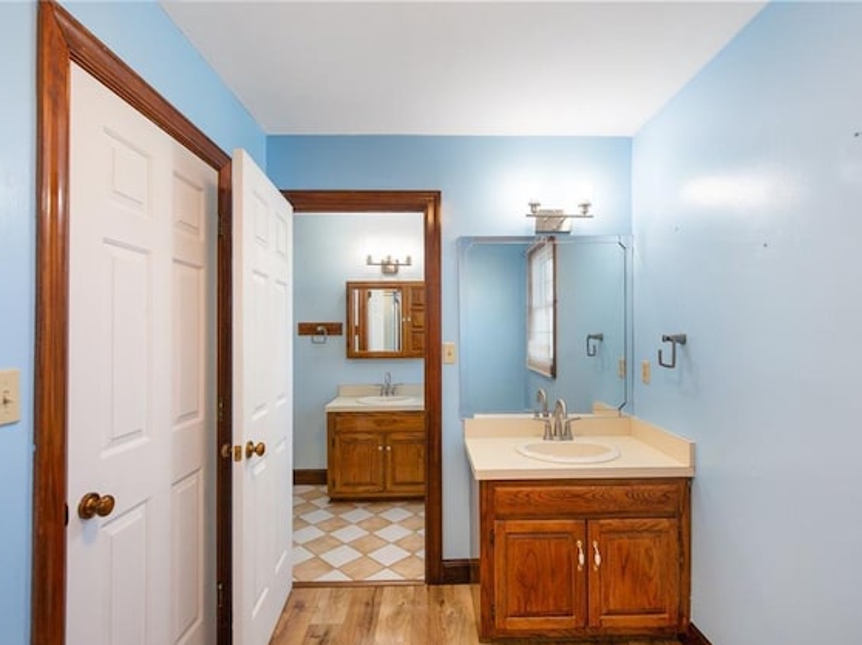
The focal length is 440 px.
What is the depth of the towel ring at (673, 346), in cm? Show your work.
Opposite edges: (672, 333), (672, 368)
Actual span ≈ 14.8 cm
Span in the image = 368 - 333 = 35 px
Depth = focal length × actual span / span in the image = 440 × 14.8 / 35 = 186.1 cm
